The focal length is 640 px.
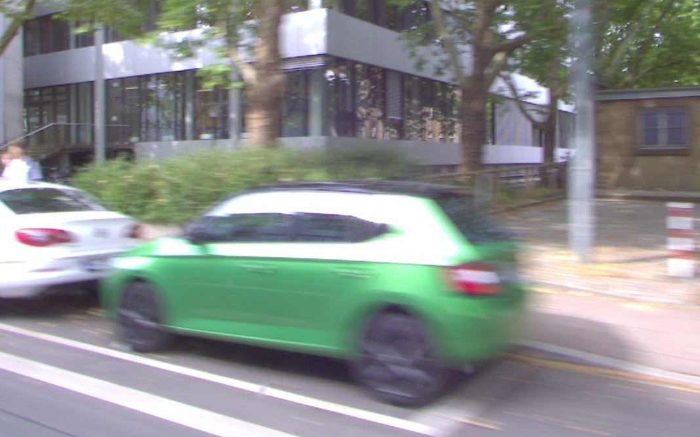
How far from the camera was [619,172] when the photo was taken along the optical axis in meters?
21.5

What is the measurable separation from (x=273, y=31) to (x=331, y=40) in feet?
47.8

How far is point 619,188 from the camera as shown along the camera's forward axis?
2146 cm

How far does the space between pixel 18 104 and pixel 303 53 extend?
16020mm

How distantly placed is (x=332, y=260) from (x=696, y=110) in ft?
63.6

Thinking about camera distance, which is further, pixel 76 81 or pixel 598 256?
pixel 76 81

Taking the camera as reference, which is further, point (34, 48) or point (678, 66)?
point (34, 48)

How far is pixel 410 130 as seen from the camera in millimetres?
31010

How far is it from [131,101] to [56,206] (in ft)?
105

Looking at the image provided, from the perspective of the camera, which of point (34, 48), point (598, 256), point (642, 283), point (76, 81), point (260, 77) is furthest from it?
point (34, 48)

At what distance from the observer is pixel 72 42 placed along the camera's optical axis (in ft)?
121

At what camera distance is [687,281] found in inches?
310

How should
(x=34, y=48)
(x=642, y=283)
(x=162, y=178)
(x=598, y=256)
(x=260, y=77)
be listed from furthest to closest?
(x=34, y=48)
(x=162, y=178)
(x=260, y=77)
(x=598, y=256)
(x=642, y=283)

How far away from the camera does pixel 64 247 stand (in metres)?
6.75

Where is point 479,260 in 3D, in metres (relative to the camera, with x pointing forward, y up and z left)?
(4.18, -0.26, -0.83)

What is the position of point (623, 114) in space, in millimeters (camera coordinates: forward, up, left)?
(21219, 3353, -9207)

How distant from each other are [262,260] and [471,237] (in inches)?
61.9

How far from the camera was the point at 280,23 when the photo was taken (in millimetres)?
10561

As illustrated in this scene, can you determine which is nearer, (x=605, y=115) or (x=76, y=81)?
(x=605, y=115)

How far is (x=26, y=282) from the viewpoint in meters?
6.57

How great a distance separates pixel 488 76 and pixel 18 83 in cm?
2435

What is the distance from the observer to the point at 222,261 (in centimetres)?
508

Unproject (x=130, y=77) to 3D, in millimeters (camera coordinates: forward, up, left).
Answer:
(31254, 6717, 10823)
